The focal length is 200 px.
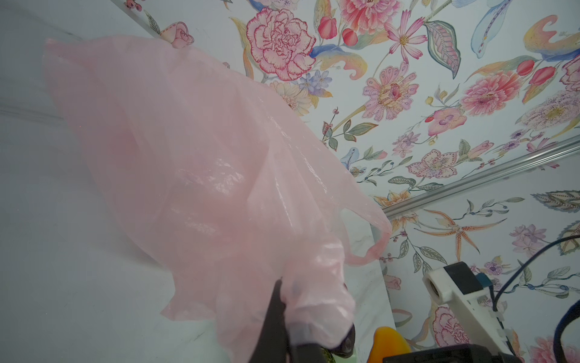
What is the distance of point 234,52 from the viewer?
0.460 metres

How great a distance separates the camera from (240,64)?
18.85 inches

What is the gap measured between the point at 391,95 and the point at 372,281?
0.534 meters

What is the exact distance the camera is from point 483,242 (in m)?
0.662

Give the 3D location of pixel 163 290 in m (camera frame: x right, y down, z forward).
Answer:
(-0.146, 0.125, 0.240)

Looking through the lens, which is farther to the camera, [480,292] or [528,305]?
[528,305]

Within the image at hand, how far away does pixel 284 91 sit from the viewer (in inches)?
20.88

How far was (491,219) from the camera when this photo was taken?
0.672 m

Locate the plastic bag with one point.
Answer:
(188,157)

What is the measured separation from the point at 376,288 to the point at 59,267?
74.1 centimetres

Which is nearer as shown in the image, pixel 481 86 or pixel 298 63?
pixel 298 63

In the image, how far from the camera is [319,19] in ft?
1.374

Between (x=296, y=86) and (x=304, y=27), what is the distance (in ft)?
0.398

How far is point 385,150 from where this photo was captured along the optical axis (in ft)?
2.234

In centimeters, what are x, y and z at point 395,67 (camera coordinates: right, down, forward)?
(25.9, -24.5, 48.7)

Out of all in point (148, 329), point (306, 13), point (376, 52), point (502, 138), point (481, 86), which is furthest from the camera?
point (502, 138)

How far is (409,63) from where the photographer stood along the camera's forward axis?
48.1 cm

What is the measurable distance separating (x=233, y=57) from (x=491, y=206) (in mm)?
913
